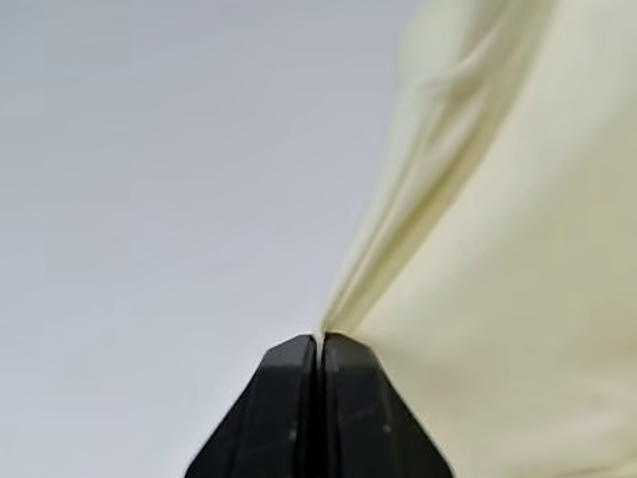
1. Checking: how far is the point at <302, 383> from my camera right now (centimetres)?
Depth: 6.9 centimetres.
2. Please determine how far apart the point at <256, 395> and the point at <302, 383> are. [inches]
It's about 0.3 inches.
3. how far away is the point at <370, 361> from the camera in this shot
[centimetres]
Roughly 7.7 centimetres.
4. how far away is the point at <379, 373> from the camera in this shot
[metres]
The point at <379, 373> sits about 0.073 metres away.
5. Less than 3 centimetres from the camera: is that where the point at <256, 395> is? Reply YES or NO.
NO.
